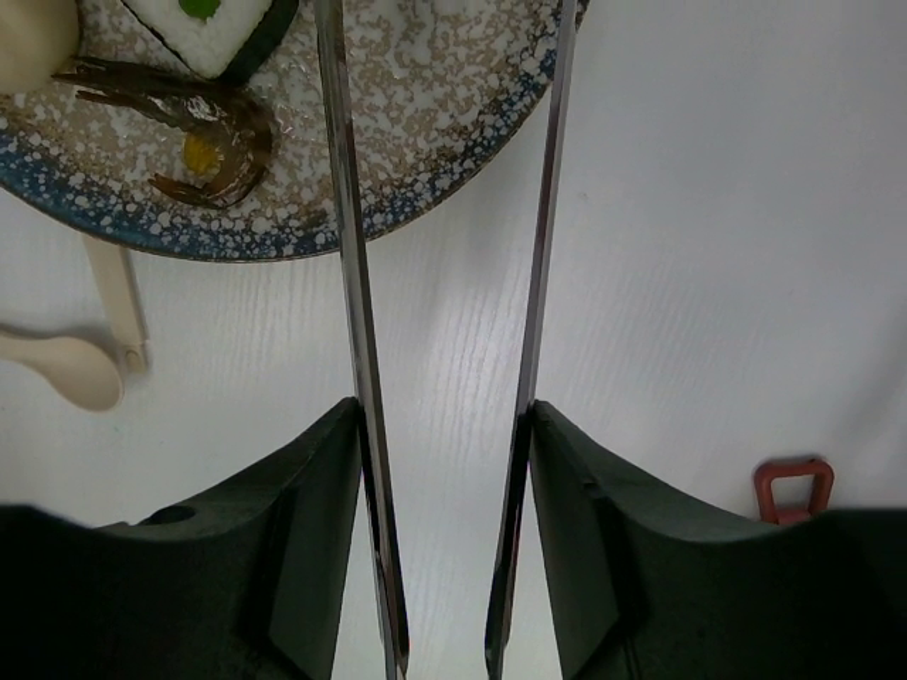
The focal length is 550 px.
Is the food located at (38, 29) on the gripper's right or left side? left
Tool tip moves 2 inches along its heading. Still short of the food located at (38, 29) afterwards? Yes.
The speckled plate located at (451, 74): how far in front of the fingers, along the direction the hand points in inches? Just the number. 5.1
Is the gripper pointing at the speckled plate located at (451, 74) tightly enough, meaning within 0.7 inches? No.
